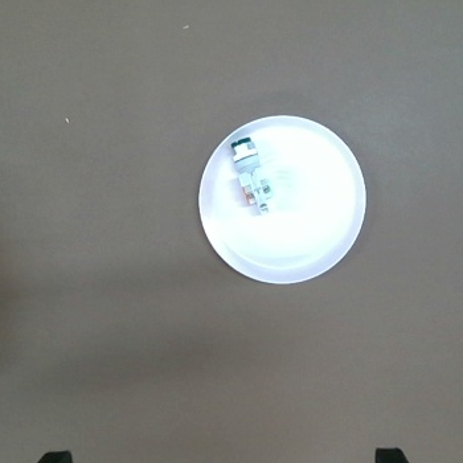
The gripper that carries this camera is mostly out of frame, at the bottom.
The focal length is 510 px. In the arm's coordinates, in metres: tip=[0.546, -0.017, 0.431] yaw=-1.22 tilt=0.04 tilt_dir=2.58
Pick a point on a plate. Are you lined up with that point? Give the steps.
Plate: pixel (291, 244)
Going straight down, the gripper lands at: (256, 273)
Gap right in the image ≈ 0.040 m
Gap up in the image ≈ 0.032 m
Image right, in the arm's axes = (cos(yaw), sin(yaw)) = (cos(-1.22), sin(-1.22)) = (0.344, -0.939)
Image up, in the arm's axes = (-sin(yaw), cos(yaw)) = (0.939, 0.344)
Move = gap right * image right + gap up * image up = 0.040 * (0.344, -0.939) + 0.032 * (0.939, 0.344) = (0.044, -0.027) m
Goal = tip + move = (0.546, -0.017) + (0.044, -0.027) = (0.590, -0.044) m
Distance to move = sqrt(0.044^2 + (-0.027)^2) = 0.052 m
Lined up (within 0.02 m)? 0.052 >= 0.02, so no
